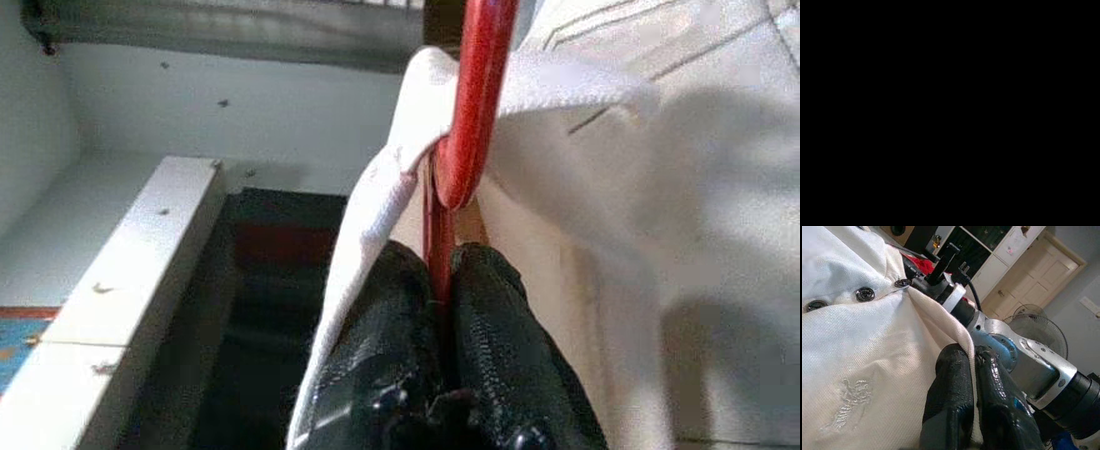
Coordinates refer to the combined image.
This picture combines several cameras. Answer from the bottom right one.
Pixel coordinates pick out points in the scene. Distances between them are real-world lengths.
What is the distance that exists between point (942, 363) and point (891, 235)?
43.03 inches

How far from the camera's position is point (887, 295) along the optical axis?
4.79 inches

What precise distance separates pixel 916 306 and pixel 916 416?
0.221 feet

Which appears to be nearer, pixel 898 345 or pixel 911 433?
pixel 911 433

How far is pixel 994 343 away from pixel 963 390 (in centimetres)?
14.6

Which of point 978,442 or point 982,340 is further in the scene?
point 982,340

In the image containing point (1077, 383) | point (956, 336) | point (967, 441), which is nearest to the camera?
point (967, 441)

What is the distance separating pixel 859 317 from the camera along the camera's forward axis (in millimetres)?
101

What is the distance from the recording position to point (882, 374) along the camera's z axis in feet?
0.299

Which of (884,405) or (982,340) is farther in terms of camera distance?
(982,340)

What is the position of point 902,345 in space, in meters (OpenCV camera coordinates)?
(-0.028, 0.004, 0.105)

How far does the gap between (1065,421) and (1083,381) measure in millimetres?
46

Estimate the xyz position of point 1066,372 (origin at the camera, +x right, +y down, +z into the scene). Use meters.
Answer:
(0.118, 0.035, 0.197)

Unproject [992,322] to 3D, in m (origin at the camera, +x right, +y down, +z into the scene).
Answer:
(0.044, -0.018, 0.217)

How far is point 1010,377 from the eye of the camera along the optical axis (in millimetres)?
71

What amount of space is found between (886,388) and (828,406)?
0.082ft

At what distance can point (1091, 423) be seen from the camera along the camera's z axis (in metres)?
0.192

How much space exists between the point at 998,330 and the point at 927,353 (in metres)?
0.126

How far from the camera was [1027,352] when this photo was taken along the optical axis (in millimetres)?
200

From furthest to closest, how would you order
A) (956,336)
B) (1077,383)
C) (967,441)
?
(1077,383)
(956,336)
(967,441)

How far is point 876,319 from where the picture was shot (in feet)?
0.354

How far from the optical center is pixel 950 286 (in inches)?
7.91

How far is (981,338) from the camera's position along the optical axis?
209mm
